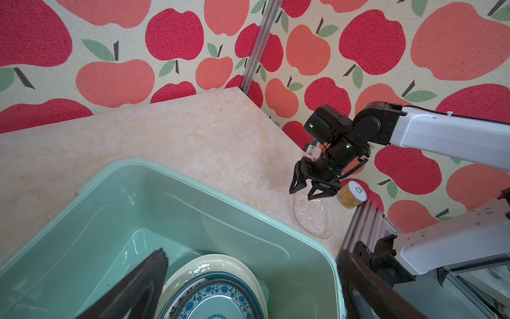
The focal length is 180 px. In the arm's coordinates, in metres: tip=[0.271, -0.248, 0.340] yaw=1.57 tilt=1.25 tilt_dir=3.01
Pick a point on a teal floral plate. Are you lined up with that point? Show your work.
Teal floral plate: pixel (215, 300)
Spot straight below the gripper: (188, 308)
Error right in the image ≈ 0.042 m
Error up in the image ≈ 0.011 m
Image right, in the arm's axes = (cos(yaw), sin(yaw)) = (cos(1.57), sin(1.57)) = (0.001, 1.000)
Image up, in the arm's axes = (-sin(yaw), cos(yaw)) = (-1.000, 0.001)
Move = error right · image right + error up · image up = 0.042 · (0.001, 1.000) + 0.011 · (-1.000, 0.001) = (-0.011, 0.042) m
Goal = tip + move = (0.271, -0.248) + (-0.011, 0.042) = (0.260, -0.206) m
Distance to move = √((-0.011)² + 0.042²) = 0.043 m
Lined up (within 0.02 m)? 0.043 ≥ 0.02, so no
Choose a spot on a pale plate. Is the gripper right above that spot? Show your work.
Pale plate: pixel (221, 262)
Spot straight below the gripper: (188, 308)
Error right in the image ≈ 0.047 m
Error up in the image ≈ 0.069 m
Image right, in the arm's axes = (cos(yaw), sin(yaw)) = (cos(1.57), sin(1.57)) = (0.001, 1.000)
Image up, in the arm's axes = (-sin(yaw), cos(yaw)) = (-1.000, 0.001)
Move = error right · image right + error up · image up = 0.047 · (0.001, 1.000) + 0.069 · (-1.000, 0.001) = (-0.069, 0.047) m
Goal = tip + move = (0.271, -0.248) + (-0.069, 0.047) = (0.202, -0.201) m
Distance to move = √((-0.069)² + 0.047²) = 0.083 m
Lined up (within 0.02 m)? 0.083 ≥ 0.02, so no
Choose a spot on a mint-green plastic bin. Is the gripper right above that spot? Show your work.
Mint-green plastic bin: pixel (193, 210)
Spot straight below the gripper: (188, 308)
Error right in the image ≈ -0.029 m, ignoring height (the point only appears right of the landing spot because of the viewpoint)
Error up in the image ≈ 0.111 m
Image right, in the arm's axes = (cos(yaw), sin(yaw)) = (cos(1.57), sin(1.57)) = (0.001, 1.000)
Image up, in the arm's axes = (-sin(yaw), cos(yaw)) = (-1.000, 0.001)
Move = error right · image right + error up · image up = -0.029 · (0.001, 1.000) + 0.111 · (-1.000, 0.001) = (-0.111, -0.029) m
Goal = tip + move = (0.271, -0.248) + (-0.111, -0.029) = (0.160, -0.277) m
Distance to move = √((-0.111)² + (-0.029)²) = 0.115 m
Lined up (within 0.02 m)? 0.115 ≥ 0.02, so no
